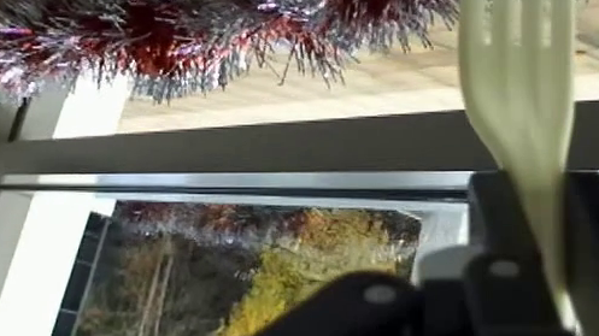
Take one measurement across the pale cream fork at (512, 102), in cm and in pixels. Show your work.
Real size ≈ 2.1 cm
Opposite edges: (464, 102), (574, 102)
Size in pixels = 574 - 464 = 110 px
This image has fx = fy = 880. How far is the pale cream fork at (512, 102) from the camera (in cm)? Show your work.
Depth = focal length × real size / size in pixels = 880 × 2.1 / 110 = 16.8 cm
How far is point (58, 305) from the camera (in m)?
1.354
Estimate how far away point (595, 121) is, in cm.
51.8
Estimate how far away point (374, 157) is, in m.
0.636
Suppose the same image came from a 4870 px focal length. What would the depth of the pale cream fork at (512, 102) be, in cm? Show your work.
Depth = focal length × real size / size in pixels = 4870 × 2.1 / 110 = 93.0 cm
